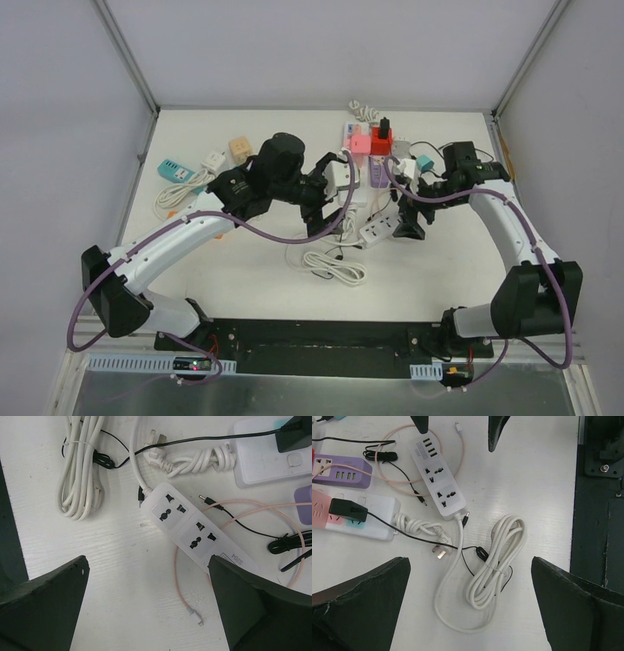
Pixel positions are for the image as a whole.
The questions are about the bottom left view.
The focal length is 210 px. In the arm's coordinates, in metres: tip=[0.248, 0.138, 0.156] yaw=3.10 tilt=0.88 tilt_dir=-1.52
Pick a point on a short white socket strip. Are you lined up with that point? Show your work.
Short white socket strip: at (186, 530)
Spot straight below the gripper: (159, 544)
Error right in the picture ~ 0.034 m
Error up in the picture ~ 0.020 m
Picture right, in the arm's axes = (cos(yaw), sin(yaw)) = (cos(3.10), sin(3.10)) = (-0.999, 0.042)
Picture up, in the arm's axes = (-sin(yaw), cos(yaw)) = (-0.042, -0.999)
Move = error right * picture right + error up * picture up = 0.034 * (-0.999, 0.042) + 0.020 * (-0.042, -0.999) = (-0.035, -0.019) m
Target = tip + move = (0.248, 0.138) + (-0.035, -0.019) = (0.213, 0.119) m
Length of the move = sqrt((-0.035)**2 + (-0.019)**2) = 0.040 m
Lined up (within 0.02 m)? 0.040 >= 0.02, so no
